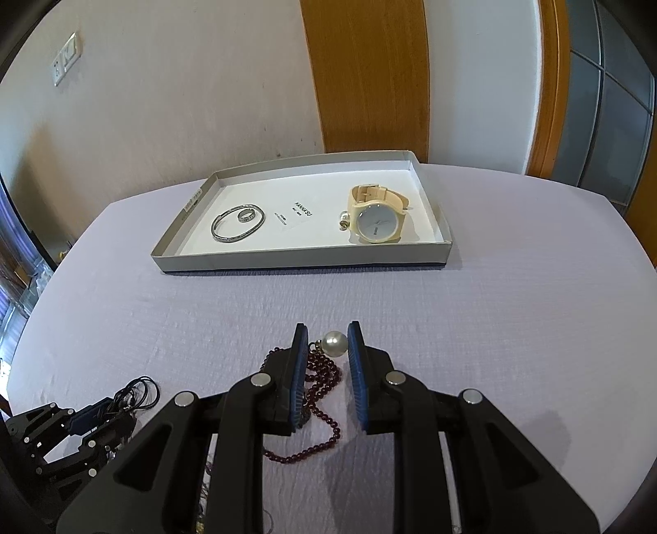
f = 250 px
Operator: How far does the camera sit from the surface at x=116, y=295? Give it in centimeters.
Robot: roughly 23.5 cm
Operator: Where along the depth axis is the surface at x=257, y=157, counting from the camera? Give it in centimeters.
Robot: roughly 40.6 cm
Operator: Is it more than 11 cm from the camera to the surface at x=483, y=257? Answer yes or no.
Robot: yes
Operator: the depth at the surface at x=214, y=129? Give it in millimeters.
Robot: roughly 366 mm
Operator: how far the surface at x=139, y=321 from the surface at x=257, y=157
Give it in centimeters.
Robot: roughly 32.9 cm
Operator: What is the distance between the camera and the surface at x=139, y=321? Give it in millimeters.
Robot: roughly 204 mm
